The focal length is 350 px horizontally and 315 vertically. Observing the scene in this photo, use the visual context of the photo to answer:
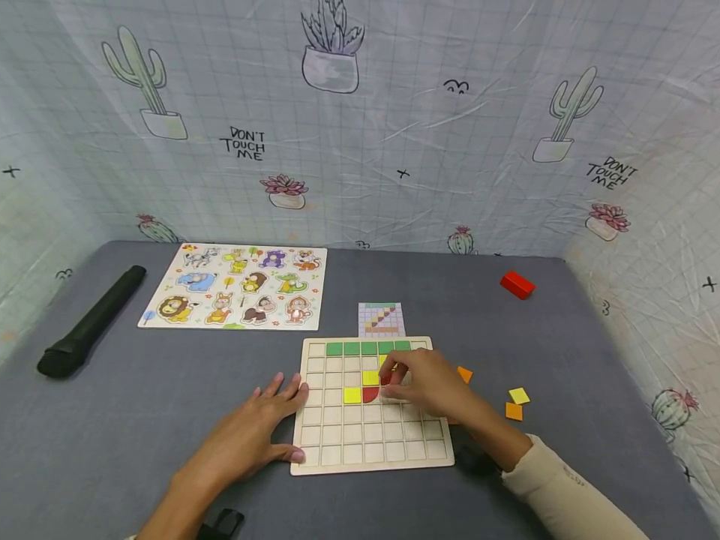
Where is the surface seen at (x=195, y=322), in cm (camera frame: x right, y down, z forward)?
(-28.4, 10.0, 63.6)

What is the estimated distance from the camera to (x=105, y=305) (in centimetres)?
63.9

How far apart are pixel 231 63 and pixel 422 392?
1.813ft

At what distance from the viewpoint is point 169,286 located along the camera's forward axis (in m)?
0.691

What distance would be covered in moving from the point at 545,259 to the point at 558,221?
0.402 ft

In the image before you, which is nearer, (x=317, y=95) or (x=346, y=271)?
(x=317, y=95)

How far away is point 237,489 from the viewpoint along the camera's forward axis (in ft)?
1.492

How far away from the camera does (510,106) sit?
0.529m

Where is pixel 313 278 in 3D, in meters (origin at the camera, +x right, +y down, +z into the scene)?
(-0.093, 0.019, 0.716)

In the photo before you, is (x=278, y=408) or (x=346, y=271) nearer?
(x=278, y=408)

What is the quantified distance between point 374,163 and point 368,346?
0.350 m

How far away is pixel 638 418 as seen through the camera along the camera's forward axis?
526 millimetres

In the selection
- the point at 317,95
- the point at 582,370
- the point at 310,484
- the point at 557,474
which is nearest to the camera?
the point at 557,474

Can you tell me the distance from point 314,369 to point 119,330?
1.109 feet

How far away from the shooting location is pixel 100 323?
0.619 metres

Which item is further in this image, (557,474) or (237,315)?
(237,315)

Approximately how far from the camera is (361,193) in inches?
26.07

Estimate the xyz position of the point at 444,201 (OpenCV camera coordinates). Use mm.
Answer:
(165, -148, 680)

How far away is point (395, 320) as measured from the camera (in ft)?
2.141

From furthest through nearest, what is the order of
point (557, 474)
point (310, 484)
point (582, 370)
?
1. point (582, 370)
2. point (310, 484)
3. point (557, 474)

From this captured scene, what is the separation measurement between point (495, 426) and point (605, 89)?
1.817 feet

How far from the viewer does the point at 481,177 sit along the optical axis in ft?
2.068

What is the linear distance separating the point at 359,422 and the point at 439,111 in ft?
1.753
